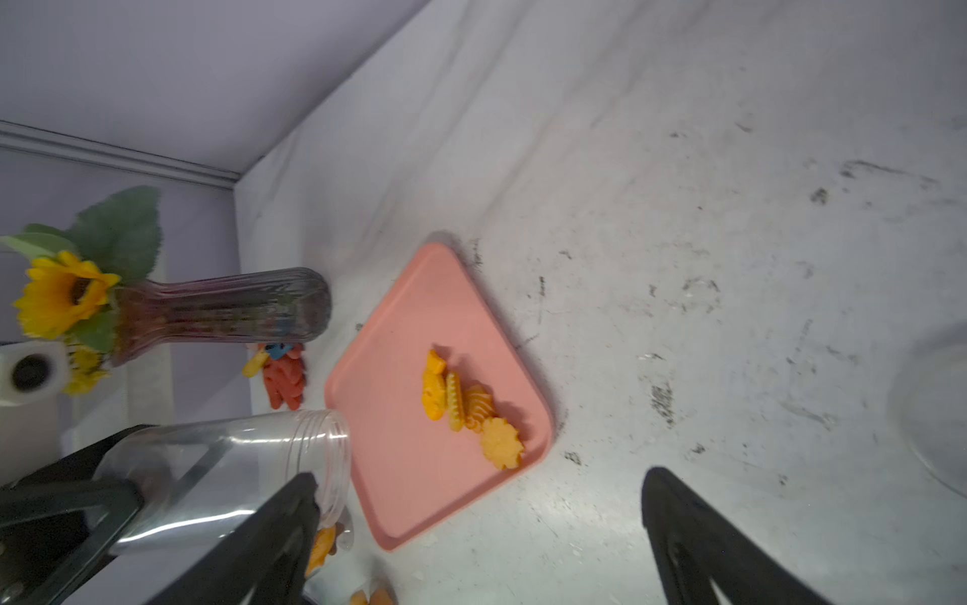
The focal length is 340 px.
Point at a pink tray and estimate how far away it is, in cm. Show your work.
Pixel: (421, 467)
Edges: (368, 319), (477, 498)
Size in pixels = √((477 - 368)² + (498 - 319)²) = 210 px
Real size ≈ 22.4 cm
Depth = focal length · real size / size in pixels = 340 · 22.4 / 210 = 36.3 cm
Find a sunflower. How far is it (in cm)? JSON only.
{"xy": [75, 299], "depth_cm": 29.6}
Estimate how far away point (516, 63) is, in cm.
29.6
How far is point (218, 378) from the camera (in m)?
0.69
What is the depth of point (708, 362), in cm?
21.8
